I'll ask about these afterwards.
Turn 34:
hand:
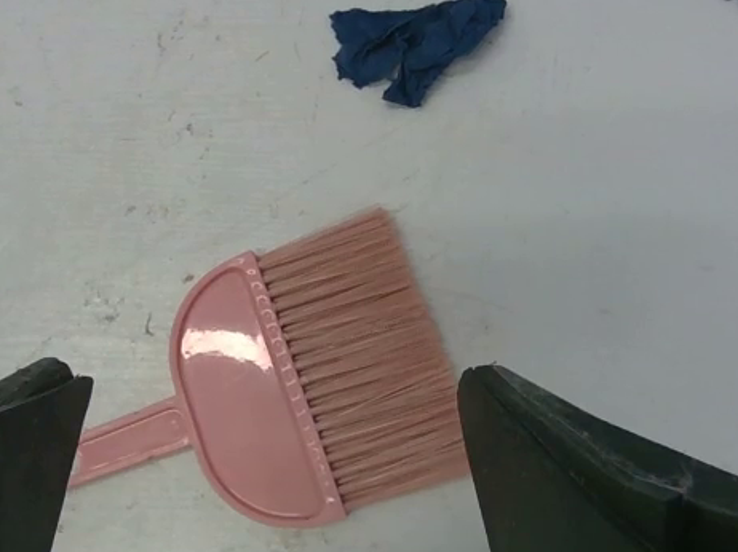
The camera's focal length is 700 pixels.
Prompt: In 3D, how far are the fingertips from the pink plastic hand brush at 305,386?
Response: About 0.151 m from the pink plastic hand brush at 305,386.

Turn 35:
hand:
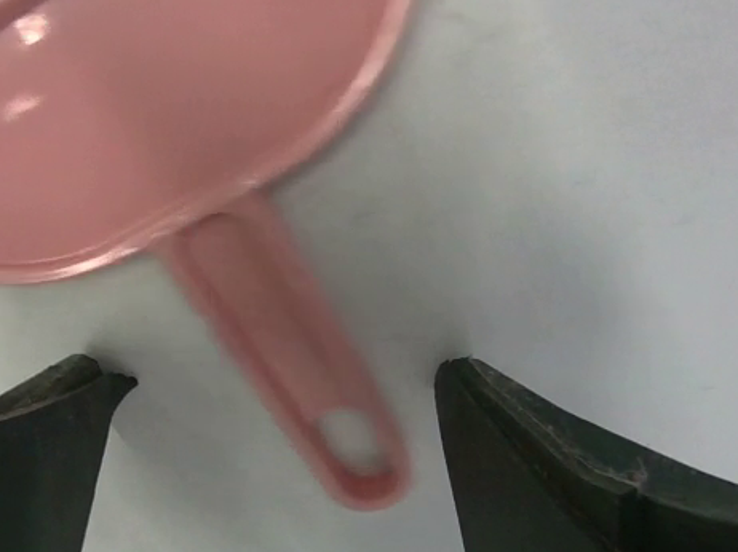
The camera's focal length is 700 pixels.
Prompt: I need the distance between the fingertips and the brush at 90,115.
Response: Roughly 0.064 m.

